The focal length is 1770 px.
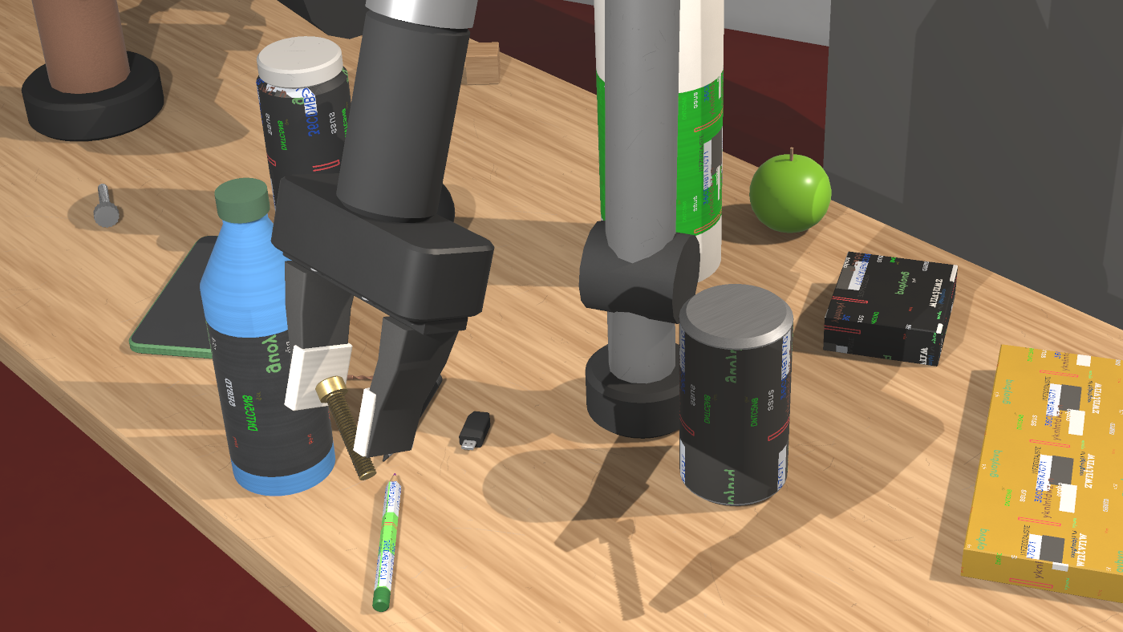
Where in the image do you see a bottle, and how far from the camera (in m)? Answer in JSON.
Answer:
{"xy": [257, 352], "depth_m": 1.032}

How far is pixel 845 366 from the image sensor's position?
118.3 cm

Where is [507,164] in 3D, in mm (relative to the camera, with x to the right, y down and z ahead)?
(-44, -123, 1438)

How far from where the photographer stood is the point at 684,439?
3.474 ft

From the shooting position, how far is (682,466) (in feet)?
3.526

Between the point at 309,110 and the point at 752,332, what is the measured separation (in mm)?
438

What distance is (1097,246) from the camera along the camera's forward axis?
2542 mm

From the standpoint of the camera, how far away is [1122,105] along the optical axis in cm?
241.4

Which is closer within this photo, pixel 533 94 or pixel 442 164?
pixel 442 164

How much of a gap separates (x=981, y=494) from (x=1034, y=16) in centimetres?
158.0

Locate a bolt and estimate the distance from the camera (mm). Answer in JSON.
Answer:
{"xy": [344, 420], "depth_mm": 736}

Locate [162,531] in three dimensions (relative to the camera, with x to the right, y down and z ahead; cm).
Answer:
(-55.8, 30.1, 246.9)

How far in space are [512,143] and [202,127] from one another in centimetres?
27.2

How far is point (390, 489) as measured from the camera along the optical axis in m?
1.077

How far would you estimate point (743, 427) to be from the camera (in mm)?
1028

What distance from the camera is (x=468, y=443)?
1.119 meters

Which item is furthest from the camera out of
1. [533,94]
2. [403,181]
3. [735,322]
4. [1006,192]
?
[1006,192]

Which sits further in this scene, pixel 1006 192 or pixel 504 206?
pixel 1006 192

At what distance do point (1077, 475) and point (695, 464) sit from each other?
8.87 inches
